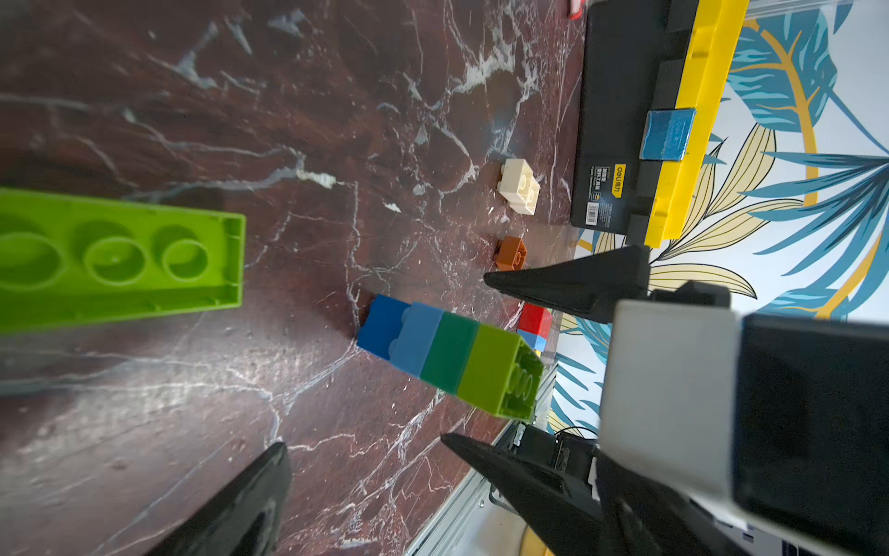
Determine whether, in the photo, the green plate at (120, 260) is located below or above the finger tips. above
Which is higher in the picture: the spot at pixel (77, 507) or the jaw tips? the jaw tips
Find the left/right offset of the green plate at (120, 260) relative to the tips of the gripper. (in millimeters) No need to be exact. left: 94 millimetres
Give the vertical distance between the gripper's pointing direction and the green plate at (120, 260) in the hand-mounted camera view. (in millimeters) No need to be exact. up: 52 millimetres
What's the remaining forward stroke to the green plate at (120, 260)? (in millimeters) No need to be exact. 20 millimetres
